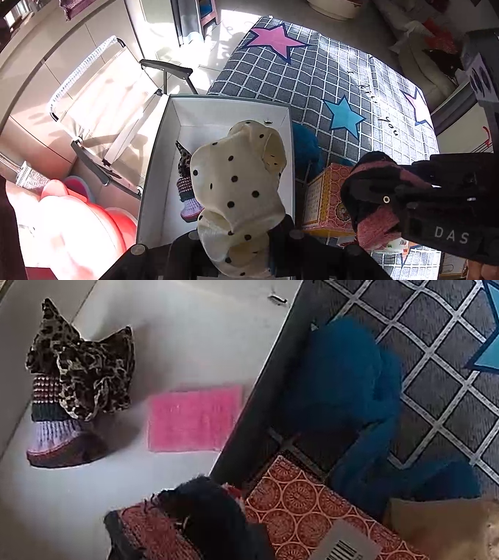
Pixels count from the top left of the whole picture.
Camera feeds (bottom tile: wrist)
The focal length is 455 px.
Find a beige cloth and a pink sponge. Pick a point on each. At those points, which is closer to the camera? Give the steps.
Beige cloth: pixel (454, 536), depth ≈ 22.1 cm
Pink sponge: pixel (194, 418), depth ≈ 32.9 cm
Comparison: 22.1 < 32.9
Closer to the camera: beige cloth
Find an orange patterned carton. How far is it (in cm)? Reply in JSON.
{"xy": [336, 543], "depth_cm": 16.6}
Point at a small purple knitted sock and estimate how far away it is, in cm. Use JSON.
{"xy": [63, 444], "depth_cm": 31.4}
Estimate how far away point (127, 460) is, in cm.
35.2
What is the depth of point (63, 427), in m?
0.323
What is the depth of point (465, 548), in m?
0.214
